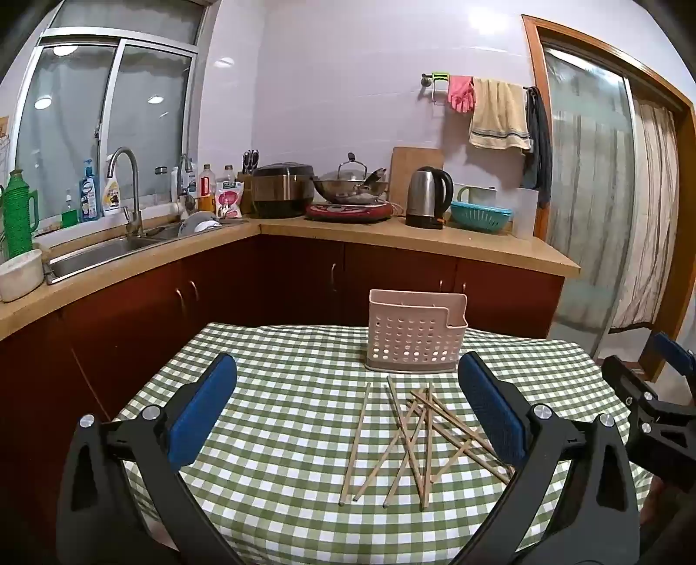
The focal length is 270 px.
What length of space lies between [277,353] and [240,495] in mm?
325

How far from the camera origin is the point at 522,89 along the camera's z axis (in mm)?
808

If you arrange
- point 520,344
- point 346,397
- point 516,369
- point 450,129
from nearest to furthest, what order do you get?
point 346,397
point 516,369
point 520,344
point 450,129

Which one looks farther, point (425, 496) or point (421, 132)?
point (421, 132)

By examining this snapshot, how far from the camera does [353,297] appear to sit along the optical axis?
0.936m

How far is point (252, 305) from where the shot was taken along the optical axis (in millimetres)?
1032

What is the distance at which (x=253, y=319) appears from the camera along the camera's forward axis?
1045 millimetres

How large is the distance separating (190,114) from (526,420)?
1749mm

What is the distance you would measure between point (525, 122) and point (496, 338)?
995mm

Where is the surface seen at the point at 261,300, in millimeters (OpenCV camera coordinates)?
(-364, 82, 1084)

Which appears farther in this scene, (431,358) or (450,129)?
(450,129)

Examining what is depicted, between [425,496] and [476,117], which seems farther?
[476,117]

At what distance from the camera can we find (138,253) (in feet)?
1.843

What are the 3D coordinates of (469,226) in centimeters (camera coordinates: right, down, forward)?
(49.5, -22.1, 100.9)

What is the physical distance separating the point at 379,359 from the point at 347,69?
1.494 metres

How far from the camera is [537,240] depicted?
951 millimetres

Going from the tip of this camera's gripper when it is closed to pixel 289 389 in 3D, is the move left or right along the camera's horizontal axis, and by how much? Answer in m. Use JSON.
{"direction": "left", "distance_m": 0.103}

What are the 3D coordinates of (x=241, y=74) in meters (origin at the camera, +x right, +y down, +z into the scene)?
(-0.692, -1.337, 1.249)

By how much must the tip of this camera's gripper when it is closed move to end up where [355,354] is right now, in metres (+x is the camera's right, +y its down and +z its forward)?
(0.015, 0.120, 0.416)

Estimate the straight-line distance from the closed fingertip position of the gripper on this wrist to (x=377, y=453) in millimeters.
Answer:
282

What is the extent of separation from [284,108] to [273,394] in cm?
160.2

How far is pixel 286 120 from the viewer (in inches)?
54.95

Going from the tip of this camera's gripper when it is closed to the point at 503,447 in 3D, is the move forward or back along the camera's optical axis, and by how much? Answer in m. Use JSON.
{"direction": "back", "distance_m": 0.063}

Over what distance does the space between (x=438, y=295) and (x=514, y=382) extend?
9.74 inches

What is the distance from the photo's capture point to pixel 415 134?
1.173 m

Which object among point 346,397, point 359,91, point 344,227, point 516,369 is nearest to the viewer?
point 346,397

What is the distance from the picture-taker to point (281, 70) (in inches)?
50.85
